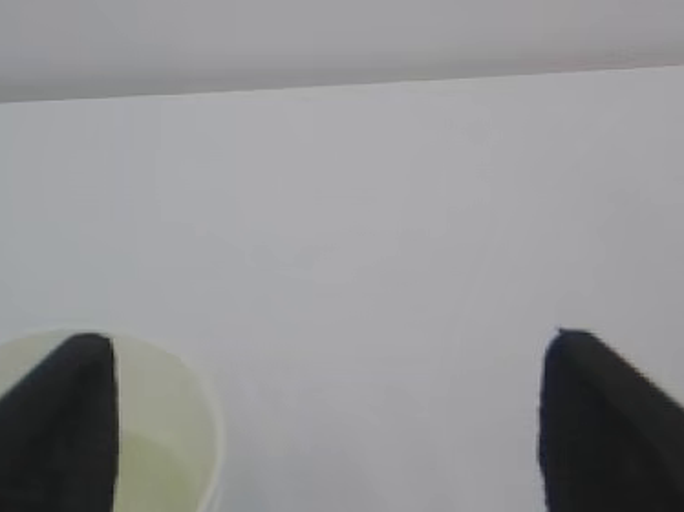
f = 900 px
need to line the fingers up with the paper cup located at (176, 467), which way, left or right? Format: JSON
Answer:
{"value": "left"}
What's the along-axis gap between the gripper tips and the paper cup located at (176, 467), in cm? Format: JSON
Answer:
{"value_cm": 6.9}
